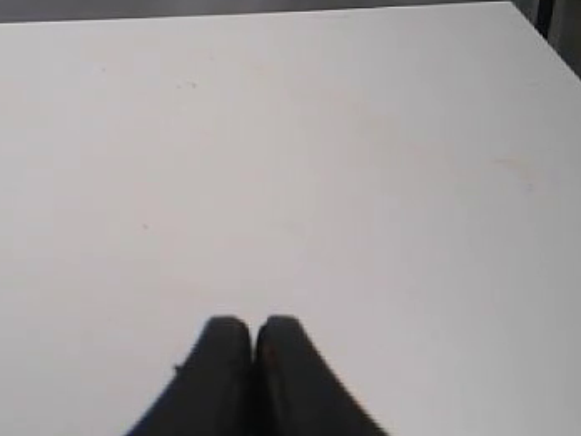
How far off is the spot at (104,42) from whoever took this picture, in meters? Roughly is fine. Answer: 0.64 meters
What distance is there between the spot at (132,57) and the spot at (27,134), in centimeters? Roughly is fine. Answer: 13 centimeters
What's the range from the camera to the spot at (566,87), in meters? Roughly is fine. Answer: 0.59 meters
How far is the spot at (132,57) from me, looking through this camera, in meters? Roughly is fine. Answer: 0.62 meters
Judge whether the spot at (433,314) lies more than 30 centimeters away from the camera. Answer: yes
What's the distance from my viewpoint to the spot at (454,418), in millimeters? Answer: 348 millimeters
